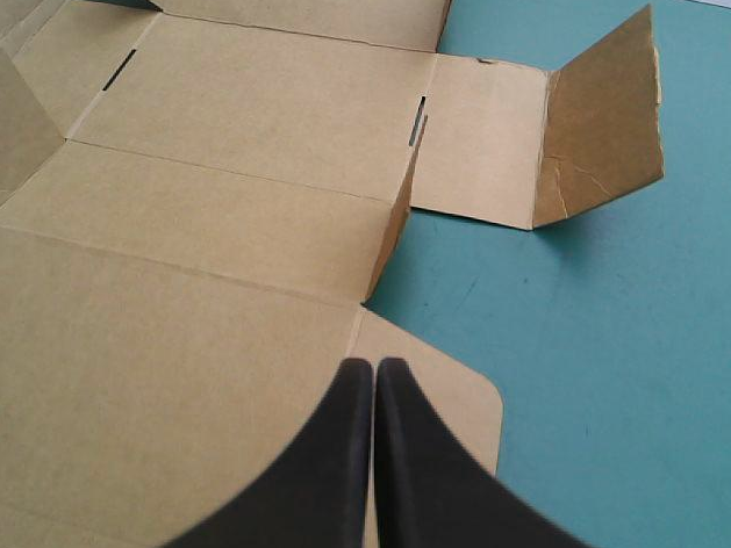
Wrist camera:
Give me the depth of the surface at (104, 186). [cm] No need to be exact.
It's 44 centimeters away.
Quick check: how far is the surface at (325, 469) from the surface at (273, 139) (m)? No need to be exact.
That's roughly 0.42 meters.
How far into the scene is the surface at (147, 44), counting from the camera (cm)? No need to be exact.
54 centimeters or so.
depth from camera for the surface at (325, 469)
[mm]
Roughly 79 millimeters.
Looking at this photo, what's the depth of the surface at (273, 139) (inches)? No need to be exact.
Approximately 19 inches.
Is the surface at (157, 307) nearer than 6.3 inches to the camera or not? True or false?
False.
